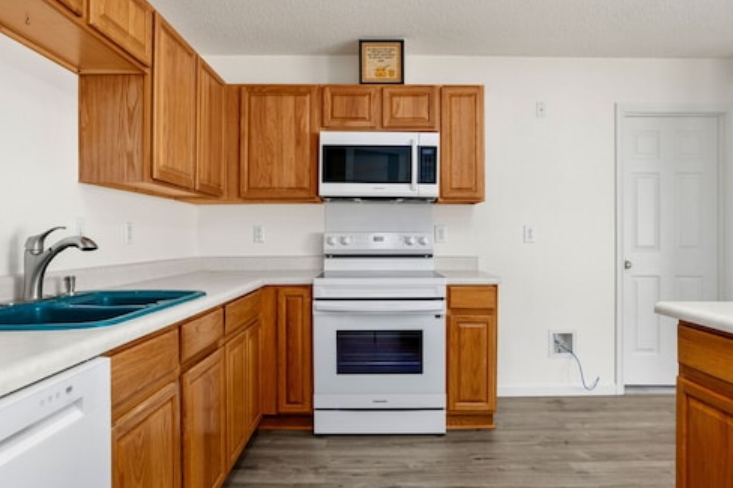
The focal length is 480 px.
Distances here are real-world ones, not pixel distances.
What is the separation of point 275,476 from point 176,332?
105cm

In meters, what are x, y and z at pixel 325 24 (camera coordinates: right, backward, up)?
(-0.24, -2.89, 1.30)

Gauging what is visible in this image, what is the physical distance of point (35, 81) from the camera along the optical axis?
1898mm

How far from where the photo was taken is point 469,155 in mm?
2985

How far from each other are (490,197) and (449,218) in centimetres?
33

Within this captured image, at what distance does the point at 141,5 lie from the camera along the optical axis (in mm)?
1988

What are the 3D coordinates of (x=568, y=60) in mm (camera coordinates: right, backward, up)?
(1425, -3323, 1287)

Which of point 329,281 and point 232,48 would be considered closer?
point 329,281

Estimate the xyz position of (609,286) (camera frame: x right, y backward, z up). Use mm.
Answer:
(1717, -3298, -297)

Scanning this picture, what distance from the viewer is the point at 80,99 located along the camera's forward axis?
84.1 inches

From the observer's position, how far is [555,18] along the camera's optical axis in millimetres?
2751

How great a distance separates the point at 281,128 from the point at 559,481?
2463mm

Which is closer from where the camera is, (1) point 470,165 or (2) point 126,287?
(2) point 126,287

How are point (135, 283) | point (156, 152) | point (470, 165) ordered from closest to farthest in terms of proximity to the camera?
point (156, 152), point (135, 283), point (470, 165)

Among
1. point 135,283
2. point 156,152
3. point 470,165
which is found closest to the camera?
point 156,152

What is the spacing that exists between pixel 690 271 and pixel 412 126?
2.25 m

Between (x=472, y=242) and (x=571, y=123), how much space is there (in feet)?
3.59

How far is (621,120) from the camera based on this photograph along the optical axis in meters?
3.29

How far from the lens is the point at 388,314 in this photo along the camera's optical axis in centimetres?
267

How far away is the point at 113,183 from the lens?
2198mm

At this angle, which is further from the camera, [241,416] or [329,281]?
[329,281]

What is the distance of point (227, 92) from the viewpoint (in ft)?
10.0

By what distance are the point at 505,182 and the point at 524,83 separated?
2.33ft
